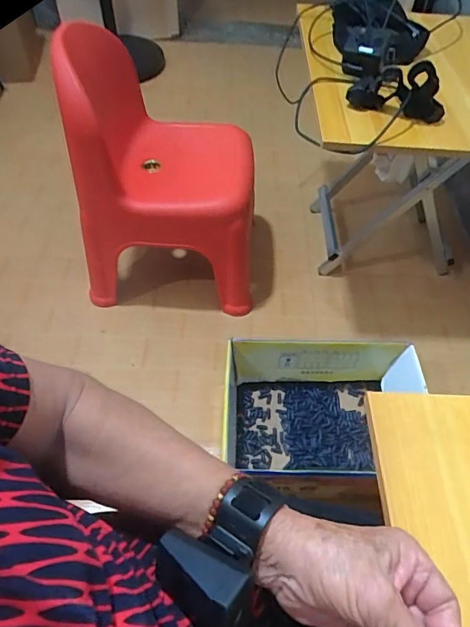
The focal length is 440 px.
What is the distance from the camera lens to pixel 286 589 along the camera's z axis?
289 mm

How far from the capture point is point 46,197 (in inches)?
58.33

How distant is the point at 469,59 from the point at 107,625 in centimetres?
124.8

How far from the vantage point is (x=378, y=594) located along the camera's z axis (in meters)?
0.260

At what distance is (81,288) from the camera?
1159 mm

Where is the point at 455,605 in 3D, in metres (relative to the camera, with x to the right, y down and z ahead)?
(0.143, 0.189, 0.284)

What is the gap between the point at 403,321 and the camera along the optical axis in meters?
1.169

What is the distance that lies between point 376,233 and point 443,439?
0.977 m

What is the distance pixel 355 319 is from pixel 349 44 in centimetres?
61.7

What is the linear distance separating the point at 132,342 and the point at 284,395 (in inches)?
15.79

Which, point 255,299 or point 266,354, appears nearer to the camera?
point 266,354

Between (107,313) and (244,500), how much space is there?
0.890 meters

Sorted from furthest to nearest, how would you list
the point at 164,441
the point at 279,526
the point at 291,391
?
the point at 291,391 > the point at 164,441 > the point at 279,526

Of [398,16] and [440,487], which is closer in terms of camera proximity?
[440,487]

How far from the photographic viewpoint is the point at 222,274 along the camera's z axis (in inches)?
39.89

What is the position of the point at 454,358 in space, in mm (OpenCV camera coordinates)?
(600, 123, 1199)

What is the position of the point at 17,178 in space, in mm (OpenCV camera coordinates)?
(-753, -467, 1521)

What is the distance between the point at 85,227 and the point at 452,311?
101.5 cm

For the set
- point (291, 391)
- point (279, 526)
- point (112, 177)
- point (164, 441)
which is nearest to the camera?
point (279, 526)

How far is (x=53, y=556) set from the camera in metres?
0.235

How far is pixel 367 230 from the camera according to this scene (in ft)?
3.600

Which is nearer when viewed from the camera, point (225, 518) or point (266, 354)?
point (225, 518)

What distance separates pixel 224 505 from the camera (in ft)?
1.001
